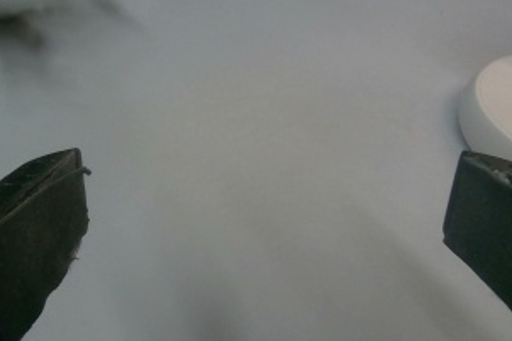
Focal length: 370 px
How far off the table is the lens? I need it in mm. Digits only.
174
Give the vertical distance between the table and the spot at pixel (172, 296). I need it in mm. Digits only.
0
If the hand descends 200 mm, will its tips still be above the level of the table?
No
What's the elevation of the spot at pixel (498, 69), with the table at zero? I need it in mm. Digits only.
30
